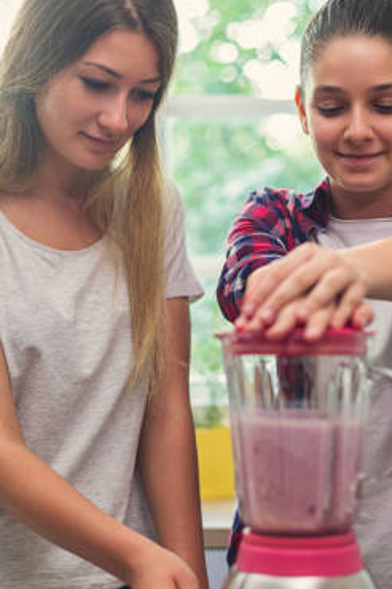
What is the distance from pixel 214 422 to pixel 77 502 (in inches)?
46.4

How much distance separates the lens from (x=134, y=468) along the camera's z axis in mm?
1367

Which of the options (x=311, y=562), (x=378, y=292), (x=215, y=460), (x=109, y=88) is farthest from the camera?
(x=215, y=460)

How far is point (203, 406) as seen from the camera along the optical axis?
234cm

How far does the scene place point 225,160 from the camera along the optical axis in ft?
8.02

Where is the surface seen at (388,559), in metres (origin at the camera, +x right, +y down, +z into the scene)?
(0.21, 0.30, 1.29)

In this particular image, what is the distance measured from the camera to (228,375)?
3.03 feet

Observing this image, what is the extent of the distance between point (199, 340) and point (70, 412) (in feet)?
3.84

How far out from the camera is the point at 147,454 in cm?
136

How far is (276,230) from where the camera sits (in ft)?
4.58

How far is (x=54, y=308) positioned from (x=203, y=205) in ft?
3.91

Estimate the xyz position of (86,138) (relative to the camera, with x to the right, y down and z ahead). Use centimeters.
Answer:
(-12, -17, 129)

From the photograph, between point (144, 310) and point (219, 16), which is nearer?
point (144, 310)

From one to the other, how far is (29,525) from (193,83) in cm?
144

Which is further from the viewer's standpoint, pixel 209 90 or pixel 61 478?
pixel 209 90

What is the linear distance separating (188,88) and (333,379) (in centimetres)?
162

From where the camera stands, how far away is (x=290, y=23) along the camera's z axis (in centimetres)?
242

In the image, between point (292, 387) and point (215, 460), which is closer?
point (292, 387)

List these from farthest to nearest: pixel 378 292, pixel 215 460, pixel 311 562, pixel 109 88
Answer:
pixel 215 460, pixel 109 88, pixel 378 292, pixel 311 562

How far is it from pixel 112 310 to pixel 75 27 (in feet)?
1.04

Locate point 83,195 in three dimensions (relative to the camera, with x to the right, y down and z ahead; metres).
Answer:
(-0.14, -0.12, 1.41)

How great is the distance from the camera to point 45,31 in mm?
1307

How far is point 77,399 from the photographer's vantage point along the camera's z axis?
1.31m
